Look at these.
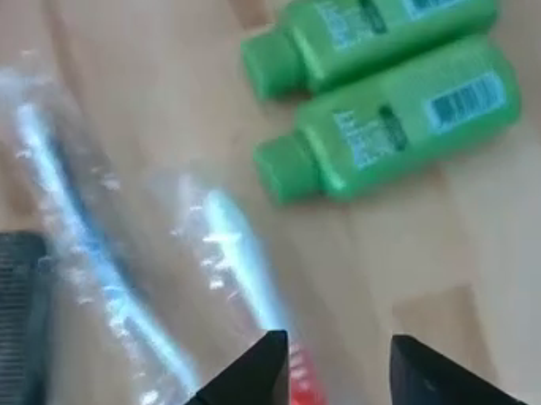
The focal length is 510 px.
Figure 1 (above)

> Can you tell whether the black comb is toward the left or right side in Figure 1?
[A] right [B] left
B
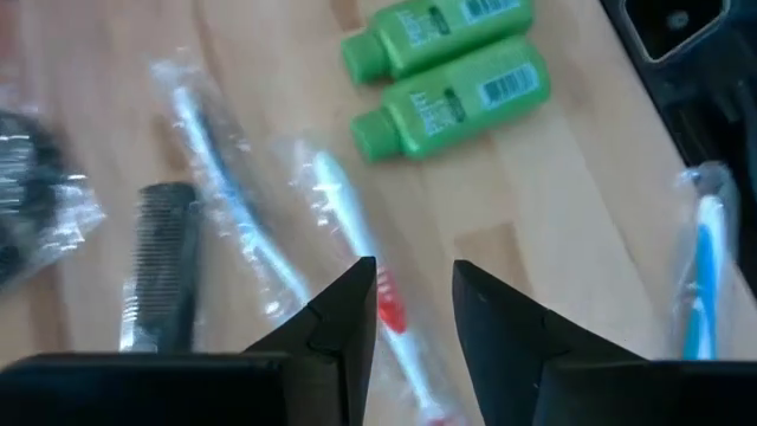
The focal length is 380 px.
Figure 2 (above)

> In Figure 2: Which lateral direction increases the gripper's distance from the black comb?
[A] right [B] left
A
